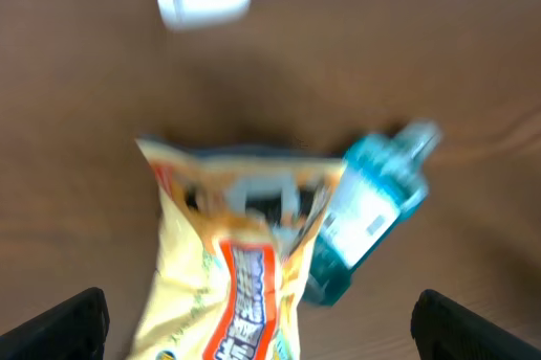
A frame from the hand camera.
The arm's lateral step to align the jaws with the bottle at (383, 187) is 10.3 cm right.
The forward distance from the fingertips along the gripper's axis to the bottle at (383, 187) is 18.1 cm.
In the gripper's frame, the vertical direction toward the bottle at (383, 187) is down.
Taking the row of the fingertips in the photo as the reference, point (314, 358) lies below it.
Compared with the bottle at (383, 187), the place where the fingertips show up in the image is lower.
